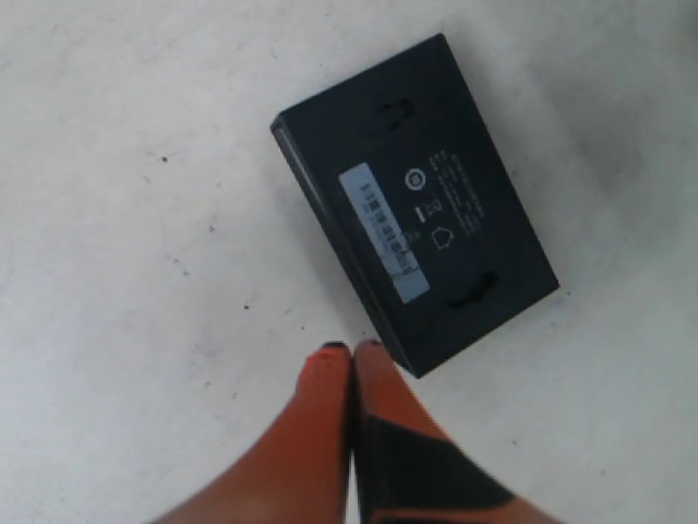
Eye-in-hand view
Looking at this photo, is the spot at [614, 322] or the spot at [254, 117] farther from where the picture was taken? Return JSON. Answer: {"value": "spot at [614, 322]"}
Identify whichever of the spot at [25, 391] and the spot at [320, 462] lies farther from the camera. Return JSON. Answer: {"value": "spot at [25, 391]"}
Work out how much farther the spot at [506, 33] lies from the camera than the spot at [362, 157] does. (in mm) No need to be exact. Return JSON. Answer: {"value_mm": 34}
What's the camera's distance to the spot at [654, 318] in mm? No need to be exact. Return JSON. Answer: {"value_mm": 196}
